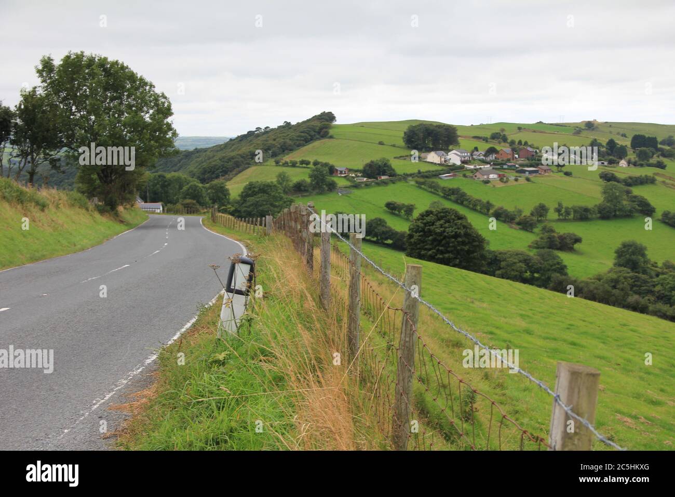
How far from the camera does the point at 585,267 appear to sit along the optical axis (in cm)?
6894

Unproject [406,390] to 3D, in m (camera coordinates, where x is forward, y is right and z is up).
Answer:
(3.87, 0.51, -1.04)

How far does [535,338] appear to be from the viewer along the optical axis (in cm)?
1784

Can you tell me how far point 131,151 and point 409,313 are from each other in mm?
42874

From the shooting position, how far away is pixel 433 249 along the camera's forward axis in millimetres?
63250

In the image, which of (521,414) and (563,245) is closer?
(521,414)

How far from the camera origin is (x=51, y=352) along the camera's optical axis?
7.09 m

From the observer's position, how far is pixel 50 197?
27797mm

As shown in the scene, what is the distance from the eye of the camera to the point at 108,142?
39.9m

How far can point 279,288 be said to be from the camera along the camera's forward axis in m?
8.32

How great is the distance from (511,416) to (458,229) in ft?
181

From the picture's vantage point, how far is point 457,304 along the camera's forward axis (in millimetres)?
21891

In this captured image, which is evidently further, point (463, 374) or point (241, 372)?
point (463, 374)

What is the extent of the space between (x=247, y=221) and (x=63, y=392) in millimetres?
37542

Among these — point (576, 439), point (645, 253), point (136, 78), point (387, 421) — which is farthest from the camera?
point (645, 253)

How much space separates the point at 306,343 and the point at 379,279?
42.6ft

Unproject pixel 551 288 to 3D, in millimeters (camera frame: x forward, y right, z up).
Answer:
(63125, 25689, -4764)

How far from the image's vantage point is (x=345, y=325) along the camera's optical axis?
216 inches

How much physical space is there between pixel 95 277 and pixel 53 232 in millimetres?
10904

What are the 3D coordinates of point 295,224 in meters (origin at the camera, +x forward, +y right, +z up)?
(13.48, -1.07, 0.62)

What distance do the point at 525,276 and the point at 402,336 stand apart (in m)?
65.1
